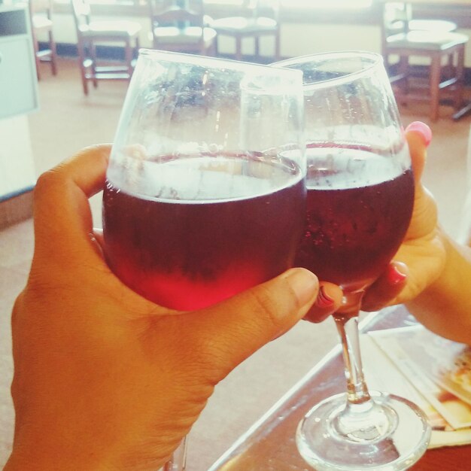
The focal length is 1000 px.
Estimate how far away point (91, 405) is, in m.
0.395
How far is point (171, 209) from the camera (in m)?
0.373
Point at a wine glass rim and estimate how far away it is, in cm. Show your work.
Position in the image: (208, 59)
Endpoints: (138, 52), (301, 71)
Span in pixels = sqrt((301 - 138)**2 + (71 - 52)**2) = 164 px
Actual span ~ 6.2 cm
Depth = focal length * actual span / span in pixels = 1000 * 6.2 / 164 = 37.8 cm
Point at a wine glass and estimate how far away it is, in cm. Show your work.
Position in the image: (355, 250)
Endpoints: (346, 51), (364, 466)
Span in pixels = sqrt((364 - 346)**2 + (466 - 51)**2) = 415 px
Actual span ~ 17.9 cm
Depth = focal length * actual span / span in pixels = 1000 * 17.9 / 415 = 43.1 cm
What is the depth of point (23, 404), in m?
0.410
